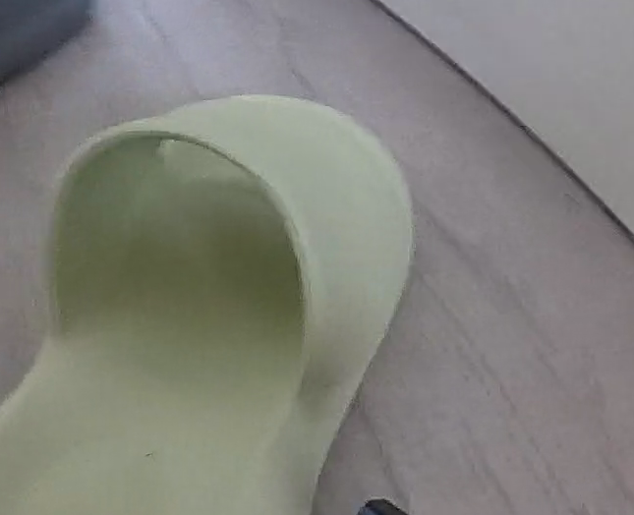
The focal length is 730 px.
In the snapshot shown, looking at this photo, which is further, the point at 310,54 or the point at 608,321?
the point at 310,54

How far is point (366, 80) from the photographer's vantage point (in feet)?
1.311

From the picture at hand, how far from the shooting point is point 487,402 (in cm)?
24.0

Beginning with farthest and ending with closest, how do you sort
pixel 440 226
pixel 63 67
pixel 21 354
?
1. pixel 63 67
2. pixel 440 226
3. pixel 21 354

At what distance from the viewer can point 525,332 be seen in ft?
0.866

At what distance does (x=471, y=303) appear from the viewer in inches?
10.83

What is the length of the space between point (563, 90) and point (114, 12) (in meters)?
0.309

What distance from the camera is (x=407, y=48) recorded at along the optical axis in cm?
43.1

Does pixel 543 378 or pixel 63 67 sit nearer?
pixel 543 378

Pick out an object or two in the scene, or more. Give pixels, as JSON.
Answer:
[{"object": "pale green slide", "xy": [179, 371]}]

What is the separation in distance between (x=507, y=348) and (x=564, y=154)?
0.417 ft

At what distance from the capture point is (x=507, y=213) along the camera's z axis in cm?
31.5

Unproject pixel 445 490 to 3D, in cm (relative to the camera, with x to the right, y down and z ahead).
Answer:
(4.2, 7.0, 21.5)

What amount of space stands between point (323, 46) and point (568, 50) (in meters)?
0.164

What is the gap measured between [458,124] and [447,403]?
0.575 feet

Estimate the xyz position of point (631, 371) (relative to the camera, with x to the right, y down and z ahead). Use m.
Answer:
(0.119, 0.039, 0.252)

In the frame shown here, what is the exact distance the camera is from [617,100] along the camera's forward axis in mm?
294

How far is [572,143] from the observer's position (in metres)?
0.333
